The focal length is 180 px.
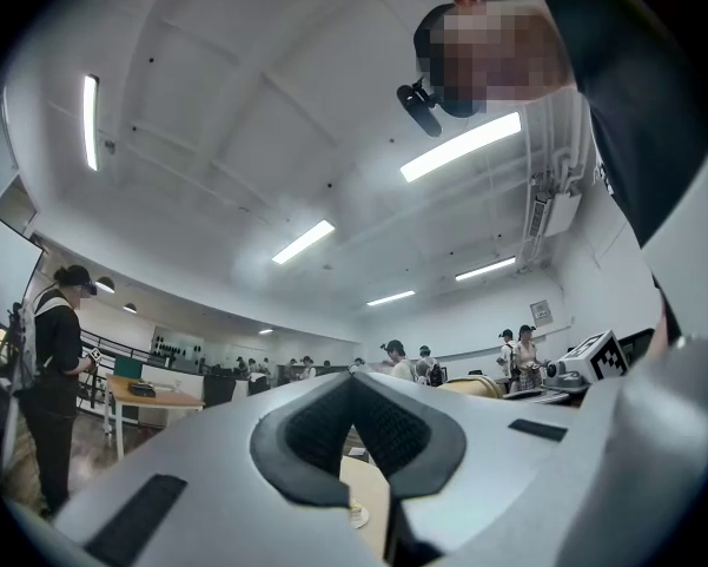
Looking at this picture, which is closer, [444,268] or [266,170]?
[266,170]

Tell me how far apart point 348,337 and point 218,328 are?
5.53 m

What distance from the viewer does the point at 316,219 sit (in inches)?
120.94

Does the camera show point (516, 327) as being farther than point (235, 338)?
No

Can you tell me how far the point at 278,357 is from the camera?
6.86 meters

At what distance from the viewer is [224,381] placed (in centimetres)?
224.6

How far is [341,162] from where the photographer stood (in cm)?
219.3

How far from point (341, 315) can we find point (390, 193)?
3.96m

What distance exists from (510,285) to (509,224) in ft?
6.13

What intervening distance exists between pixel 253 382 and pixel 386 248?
3.52 meters

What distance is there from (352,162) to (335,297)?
3959 millimetres

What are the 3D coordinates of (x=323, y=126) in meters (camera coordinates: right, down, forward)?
(-0.374, -1.943, 1.773)

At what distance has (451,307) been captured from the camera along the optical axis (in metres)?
4.60

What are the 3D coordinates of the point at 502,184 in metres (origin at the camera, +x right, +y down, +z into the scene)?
(2.301, -1.541, 2.089)

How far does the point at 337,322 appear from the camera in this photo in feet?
17.51

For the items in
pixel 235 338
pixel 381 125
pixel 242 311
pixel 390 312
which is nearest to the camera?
pixel 381 125

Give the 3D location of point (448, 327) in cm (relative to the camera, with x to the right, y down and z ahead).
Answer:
(259.9, 120.1, 451.4)

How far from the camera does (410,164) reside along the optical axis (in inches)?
55.92

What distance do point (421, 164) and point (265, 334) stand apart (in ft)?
26.58

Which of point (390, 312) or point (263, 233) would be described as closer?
point (263, 233)

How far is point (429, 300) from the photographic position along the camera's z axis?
16.473ft

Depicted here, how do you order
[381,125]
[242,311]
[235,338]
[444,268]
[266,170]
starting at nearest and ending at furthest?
[381,125] < [266,170] < [242,311] < [444,268] < [235,338]

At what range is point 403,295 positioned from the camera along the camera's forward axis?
4108 mm
